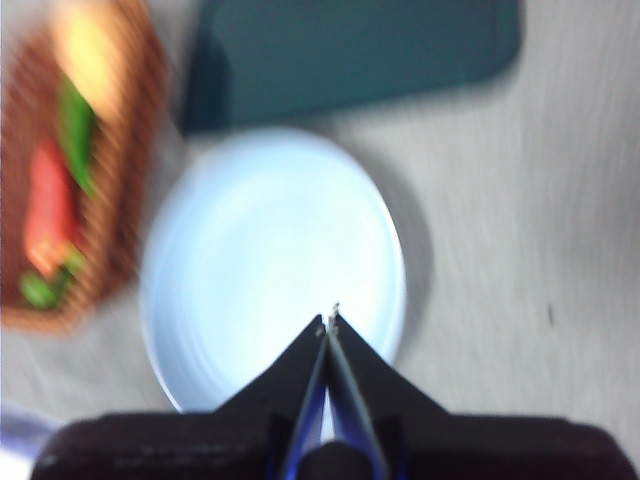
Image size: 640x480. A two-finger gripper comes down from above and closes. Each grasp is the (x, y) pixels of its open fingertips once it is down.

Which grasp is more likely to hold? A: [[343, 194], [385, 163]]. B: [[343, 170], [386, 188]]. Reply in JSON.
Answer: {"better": "A", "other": "slips"}

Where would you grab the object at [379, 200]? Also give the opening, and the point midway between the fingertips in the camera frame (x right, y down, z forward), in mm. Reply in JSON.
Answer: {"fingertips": [[344, 197], [385, 163]], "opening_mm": 33, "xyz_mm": [23, -36, 283]}

